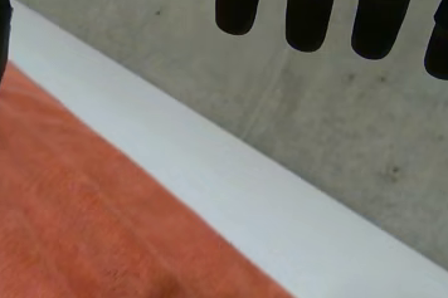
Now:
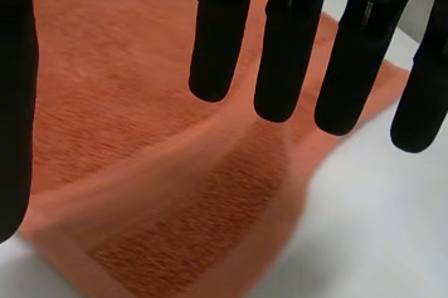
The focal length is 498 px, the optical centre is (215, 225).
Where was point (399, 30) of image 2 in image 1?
[313, 188]
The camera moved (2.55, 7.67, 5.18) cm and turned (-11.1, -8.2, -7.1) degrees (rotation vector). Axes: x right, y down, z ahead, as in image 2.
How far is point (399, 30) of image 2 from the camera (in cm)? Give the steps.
In image 1: (313, 188)
Lens distortion: small
With the camera's turn undone = (313, 188) rotated by (11.1, 8.2, 7.1) degrees = (405, 103)
Shift in y = 103 - 30 = 73 px
Pixels from centre = 103 - 225 = -122 px
Depth = (focal length * move down - pixels from centre * move ahead) / shift = (498 * 7.67 - (-122) * 5.18) / 73 = (3819.66 - (-631.96)) / 73 = 4451.62 / 73 = 61.0 cm
